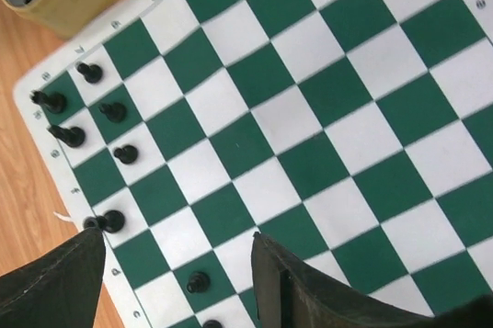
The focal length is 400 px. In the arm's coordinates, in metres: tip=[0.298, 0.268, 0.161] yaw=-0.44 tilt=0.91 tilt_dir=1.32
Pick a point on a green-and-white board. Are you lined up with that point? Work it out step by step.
Green-and-white board: pixel (354, 122)
Spot straight below the gripper: (233, 218)
Error right in the picture ≈ 0.083 m
Error up in the picture ≈ 0.065 m
Picture right, in the arm's axes = (cos(yaw), sin(yaw)) = (cos(-0.44), sin(-0.44)) = (0.905, -0.426)
Picture up, in the arm's axes = (-sin(yaw), cos(yaw)) = (0.426, 0.905)
Move = error right × picture right + error up × picture up = 0.083 × (0.905, -0.426) + 0.065 × (0.426, 0.905) = (0.103, 0.023) m
New position = tip + move = (0.298, 0.268) + (0.103, 0.023) = (0.401, 0.291) m
Distance to move = √(0.103² + 0.023²) = 0.106 m
Lined up (within 0.02 m)? 0.106 ≥ 0.02, so no
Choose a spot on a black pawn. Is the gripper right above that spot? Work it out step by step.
Black pawn: pixel (110, 221)
Spot straight below the gripper: (233, 218)
Error right in the picture ≈ -0.093 m
Error up in the picture ≈ -0.003 m
Picture right, in the arm's axes = (cos(yaw), sin(yaw)) = (cos(-0.44), sin(-0.44)) = (0.905, -0.426)
Picture up, in the arm's axes = (-sin(yaw), cos(yaw)) = (0.426, 0.905)
Move = error right × picture right + error up × picture up = -0.093 × (0.905, -0.426) + (-0.003) × (0.426, 0.905) = (-0.085, 0.037) m
New position = tip + move = (0.298, 0.268) + (-0.085, 0.037) = (0.213, 0.305) m
Distance to move = √((-0.085)² + 0.037²) = 0.093 m
Lined up (within 0.02 m)? 0.093 ≥ 0.02, so no
